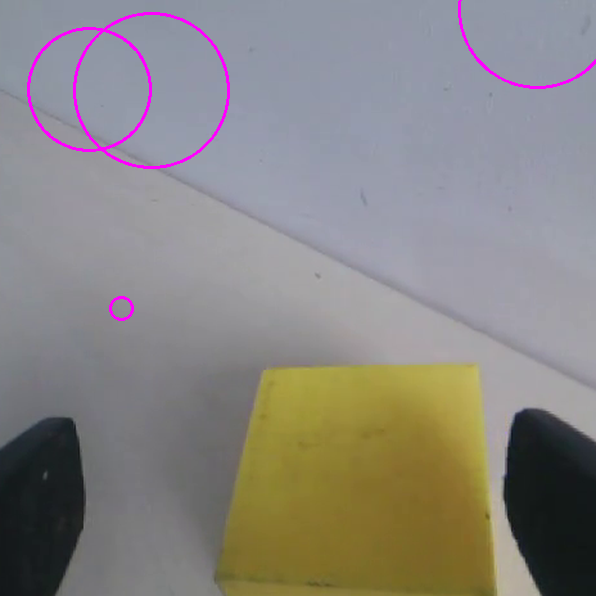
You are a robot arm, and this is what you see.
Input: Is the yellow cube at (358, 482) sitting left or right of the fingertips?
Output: Right
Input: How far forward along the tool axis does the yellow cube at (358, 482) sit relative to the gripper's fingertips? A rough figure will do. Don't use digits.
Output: Thirteen millimetres
